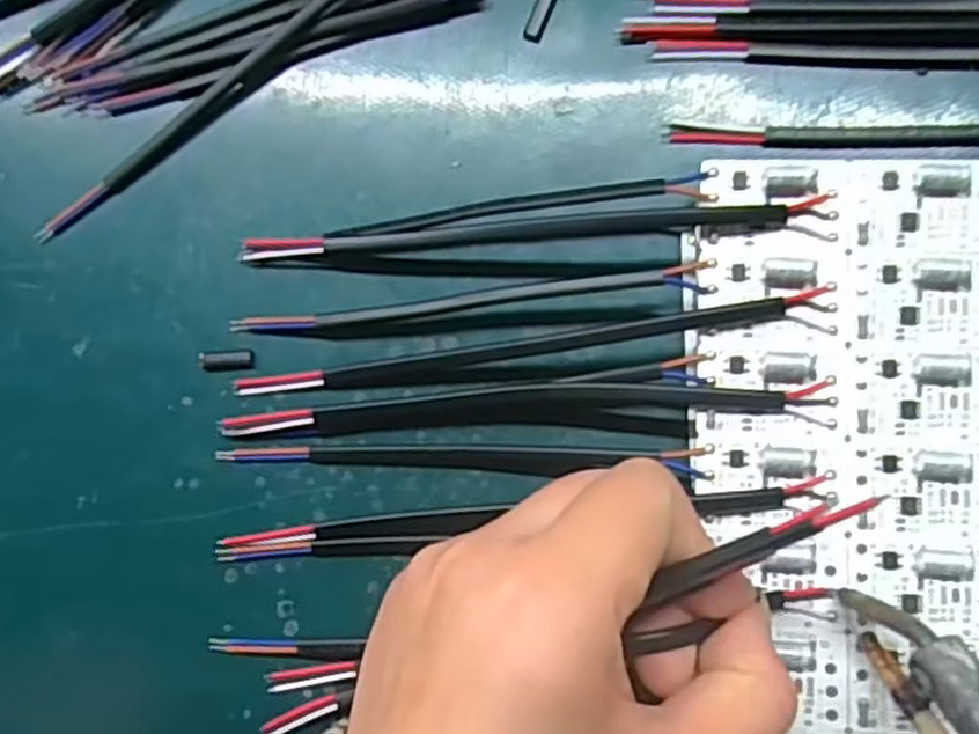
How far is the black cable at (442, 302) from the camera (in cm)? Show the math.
Edges: (229, 324), (684, 280)
True size ≈ 13.5 cm
Size in the image = sqrt((684 - 229)^2 + (324 - 280)^2) = 457 px
Focal length ≈ 850 px
Depth = focal length * true size / size in the image = 850 * 13.5 / 457 = 25.1 cm
